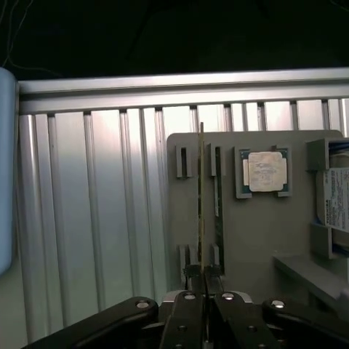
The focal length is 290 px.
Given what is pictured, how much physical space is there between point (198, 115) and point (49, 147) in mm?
171

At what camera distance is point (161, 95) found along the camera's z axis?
1.082 ft

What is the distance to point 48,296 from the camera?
0.32 m

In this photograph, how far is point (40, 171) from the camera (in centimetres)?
32.3

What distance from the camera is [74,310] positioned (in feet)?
1.05

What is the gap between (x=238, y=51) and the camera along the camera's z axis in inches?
46.02

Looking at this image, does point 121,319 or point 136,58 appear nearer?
point 121,319

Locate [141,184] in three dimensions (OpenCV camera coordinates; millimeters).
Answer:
(-37, 11, 326)

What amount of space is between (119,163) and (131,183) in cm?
2.5

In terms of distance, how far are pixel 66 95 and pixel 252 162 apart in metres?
0.22

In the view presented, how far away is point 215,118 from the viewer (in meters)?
0.33

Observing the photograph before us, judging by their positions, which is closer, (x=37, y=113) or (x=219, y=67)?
(x=37, y=113)

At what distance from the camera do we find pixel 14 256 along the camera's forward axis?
31.9cm

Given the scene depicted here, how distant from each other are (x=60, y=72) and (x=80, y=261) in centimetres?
101.9

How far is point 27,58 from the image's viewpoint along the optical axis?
45.08 inches

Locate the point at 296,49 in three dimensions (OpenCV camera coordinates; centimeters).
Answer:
(51.7, -53.0, 118.5)

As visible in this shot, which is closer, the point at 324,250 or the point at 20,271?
the point at 324,250
